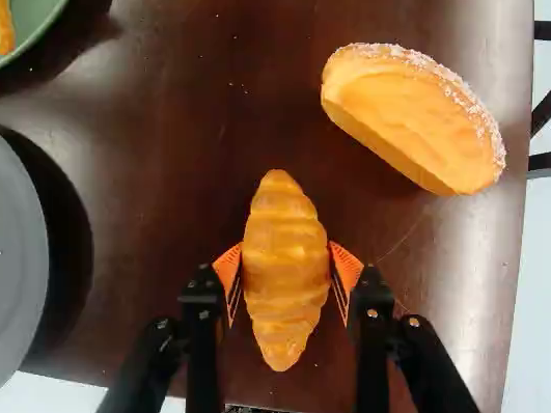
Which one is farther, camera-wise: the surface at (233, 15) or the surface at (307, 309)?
surface at (233, 15)
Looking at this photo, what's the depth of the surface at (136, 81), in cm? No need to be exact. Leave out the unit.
22
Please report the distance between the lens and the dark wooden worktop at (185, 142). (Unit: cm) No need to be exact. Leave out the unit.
21
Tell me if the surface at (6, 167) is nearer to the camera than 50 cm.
Yes.
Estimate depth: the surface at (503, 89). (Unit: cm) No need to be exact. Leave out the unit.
20
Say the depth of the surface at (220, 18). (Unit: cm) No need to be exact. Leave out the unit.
22
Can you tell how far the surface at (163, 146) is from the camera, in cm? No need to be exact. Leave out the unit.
21
